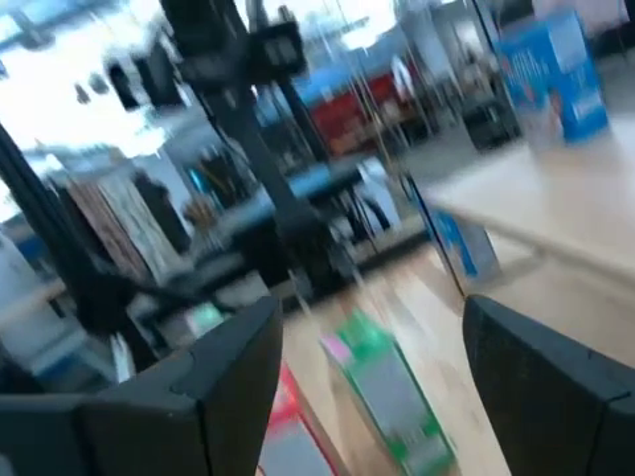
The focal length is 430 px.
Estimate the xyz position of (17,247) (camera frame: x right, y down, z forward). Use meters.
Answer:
(-2.753, 0.092, 4.005)

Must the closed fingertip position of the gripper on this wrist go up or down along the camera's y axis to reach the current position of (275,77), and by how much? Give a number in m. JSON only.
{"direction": "up", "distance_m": 0.177}

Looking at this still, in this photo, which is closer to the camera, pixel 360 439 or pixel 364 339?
pixel 364 339

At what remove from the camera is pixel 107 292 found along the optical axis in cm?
77.5

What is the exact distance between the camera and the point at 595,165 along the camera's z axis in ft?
1.095

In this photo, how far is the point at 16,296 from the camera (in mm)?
3797

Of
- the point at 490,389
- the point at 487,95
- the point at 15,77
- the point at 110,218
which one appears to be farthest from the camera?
the point at 487,95

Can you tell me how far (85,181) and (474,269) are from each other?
4447 mm

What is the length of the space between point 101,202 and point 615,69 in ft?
18.991

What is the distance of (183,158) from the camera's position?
4551 mm

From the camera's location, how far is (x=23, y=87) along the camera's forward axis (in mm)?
3768

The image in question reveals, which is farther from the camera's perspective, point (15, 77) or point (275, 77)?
point (15, 77)

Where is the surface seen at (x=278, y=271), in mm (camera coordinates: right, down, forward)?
(-105, 93, 1176)

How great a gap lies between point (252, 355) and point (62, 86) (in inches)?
177.99

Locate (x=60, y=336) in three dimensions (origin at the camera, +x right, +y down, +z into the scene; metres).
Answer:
(-1.558, 0.599, 2.630)

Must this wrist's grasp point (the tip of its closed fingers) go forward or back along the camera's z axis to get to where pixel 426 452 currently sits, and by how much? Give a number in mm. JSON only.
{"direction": "forward", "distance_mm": 215}

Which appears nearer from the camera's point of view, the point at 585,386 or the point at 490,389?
the point at 585,386

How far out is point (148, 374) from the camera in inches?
2.57

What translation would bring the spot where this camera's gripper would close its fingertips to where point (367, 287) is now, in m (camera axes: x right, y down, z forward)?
(0.070, 0.064, 0.610)

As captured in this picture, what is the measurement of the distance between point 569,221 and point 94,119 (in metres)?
4.440

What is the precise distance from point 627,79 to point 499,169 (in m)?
5.049

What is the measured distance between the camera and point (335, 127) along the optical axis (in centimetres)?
494.9

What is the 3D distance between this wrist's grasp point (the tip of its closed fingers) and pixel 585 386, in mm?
54

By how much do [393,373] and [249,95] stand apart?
1.042 ft

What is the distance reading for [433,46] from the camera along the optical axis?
470.1cm

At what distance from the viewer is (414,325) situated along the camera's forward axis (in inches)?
21.07

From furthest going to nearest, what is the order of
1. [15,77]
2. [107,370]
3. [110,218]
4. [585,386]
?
[110,218], [15,77], [107,370], [585,386]
